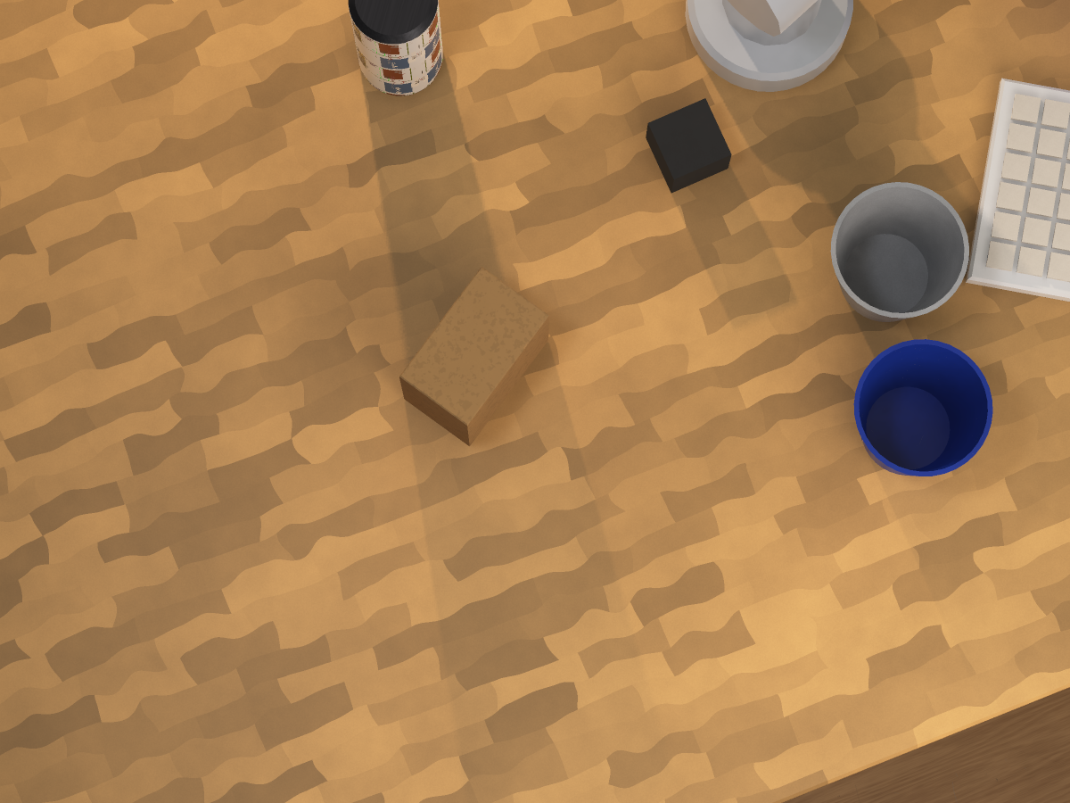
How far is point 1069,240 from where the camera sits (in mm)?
2110

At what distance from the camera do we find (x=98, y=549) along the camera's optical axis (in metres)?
2.095

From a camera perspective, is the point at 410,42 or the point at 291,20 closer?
the point at 410,42

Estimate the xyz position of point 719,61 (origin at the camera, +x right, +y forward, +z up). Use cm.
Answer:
(11.4, 211.1, 21.0)

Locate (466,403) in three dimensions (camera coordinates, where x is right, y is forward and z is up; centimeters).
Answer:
(-4.0, 202.1, -0.1)

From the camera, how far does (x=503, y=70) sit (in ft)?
7.030

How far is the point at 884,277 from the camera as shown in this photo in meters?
2.119

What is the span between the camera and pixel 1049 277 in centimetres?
210.6

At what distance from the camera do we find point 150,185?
6.990 ft

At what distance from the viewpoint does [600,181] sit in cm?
213.2

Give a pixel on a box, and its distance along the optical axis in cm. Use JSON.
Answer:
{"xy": [475, 356], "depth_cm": 202.6}

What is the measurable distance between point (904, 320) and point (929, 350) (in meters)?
0.083

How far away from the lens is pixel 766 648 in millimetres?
2087

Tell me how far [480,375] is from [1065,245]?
379 millimetres

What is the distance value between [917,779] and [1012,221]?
95.6 centimetres

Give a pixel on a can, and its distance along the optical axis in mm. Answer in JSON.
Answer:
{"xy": [398, 43], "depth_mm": 2011}

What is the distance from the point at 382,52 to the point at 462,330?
0.173m
